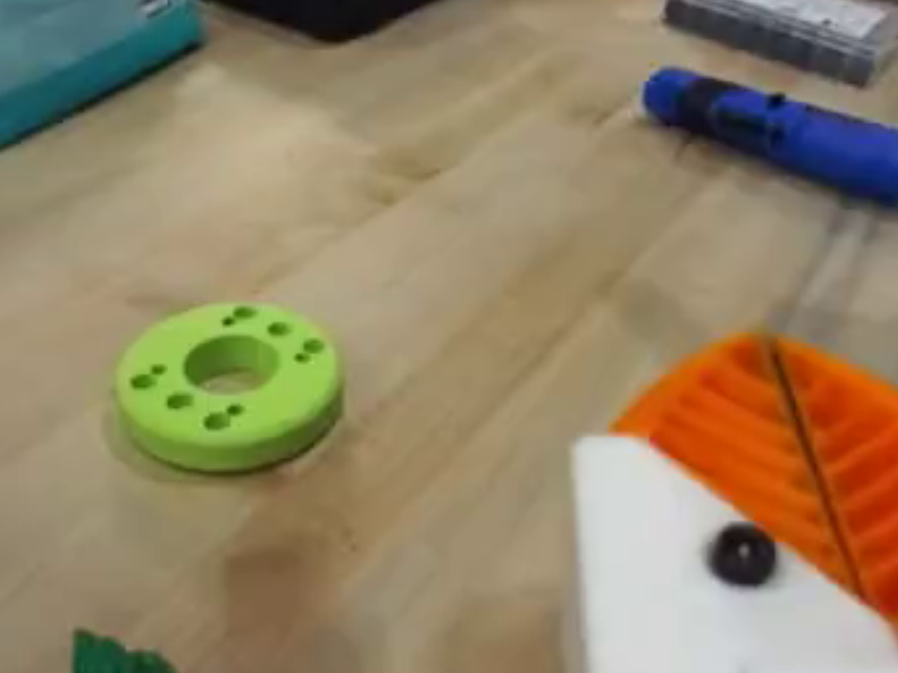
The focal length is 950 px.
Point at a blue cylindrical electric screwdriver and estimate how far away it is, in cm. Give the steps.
Location: (839, 150)
Edge pixels: (786, 166), (804, 106)
Apparent span = sqrt((804 - 786)**2 + (166 - 106)**2) = 63 px
True span ~ 4.0 cm
Distance = focal length * true span / apparent span = 950 * 4.0 / 63 = 60.3 cm
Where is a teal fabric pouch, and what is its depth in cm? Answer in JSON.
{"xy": [17, 19], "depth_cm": 53.7}
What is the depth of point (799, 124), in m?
0.614
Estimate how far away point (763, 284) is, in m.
0.526
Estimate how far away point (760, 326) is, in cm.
49.3
